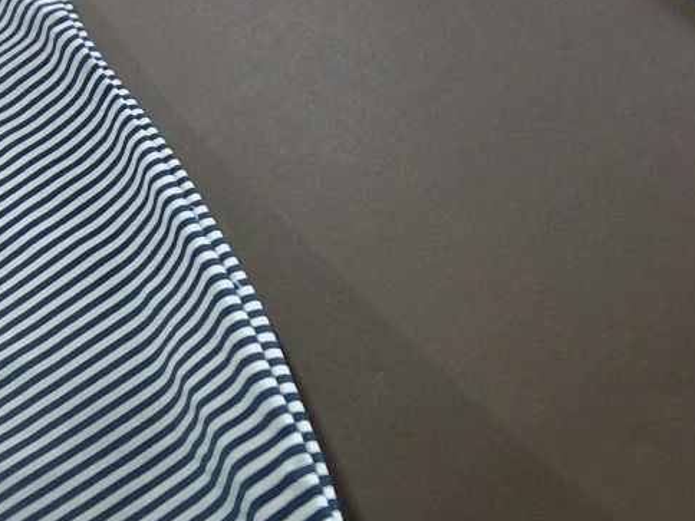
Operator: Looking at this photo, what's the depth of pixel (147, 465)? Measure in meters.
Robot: 0.213 meters
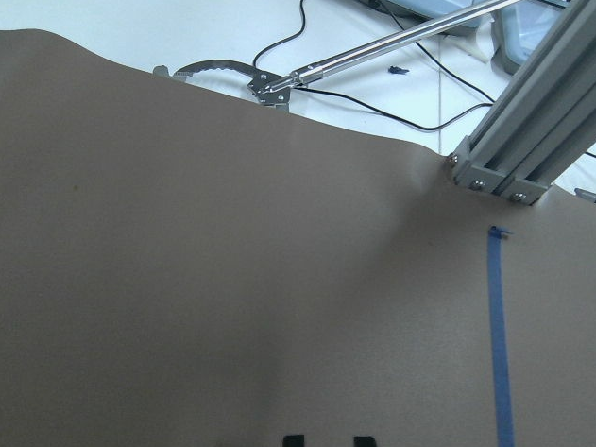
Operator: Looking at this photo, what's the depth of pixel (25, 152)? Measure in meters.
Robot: 0.277 meters
